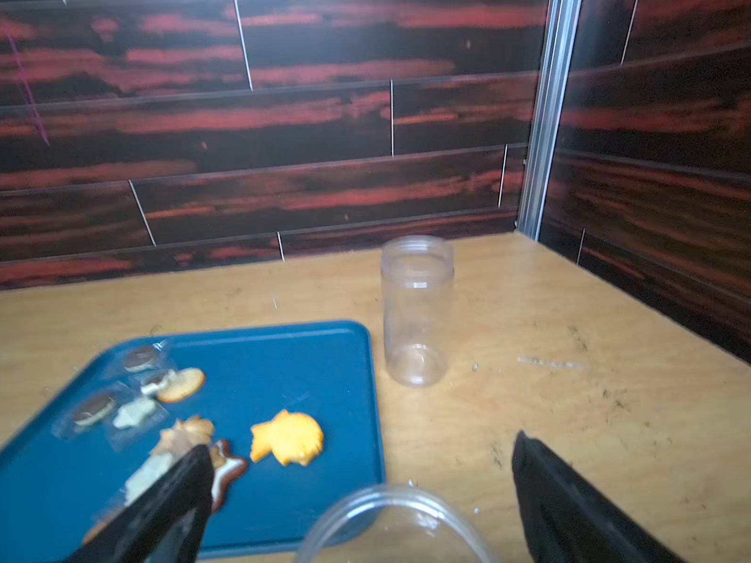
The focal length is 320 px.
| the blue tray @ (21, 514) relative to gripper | Left 23.7 centimetres / down 14.7 centimetres / forward 6.3 centimetres. |
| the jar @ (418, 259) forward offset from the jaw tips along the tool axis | 19.4 centimetres. |
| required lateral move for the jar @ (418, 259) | Right. |
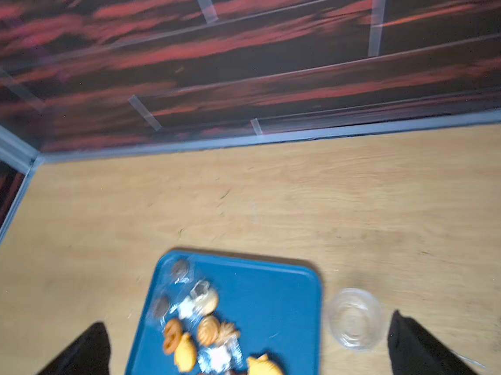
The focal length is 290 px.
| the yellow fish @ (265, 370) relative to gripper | Right 2.5 centimetres / down 34.2 centimetres / forward 19.4 centimetres. |
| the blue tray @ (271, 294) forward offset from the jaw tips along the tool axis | 28.4 centimetres. |
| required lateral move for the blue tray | Right. |
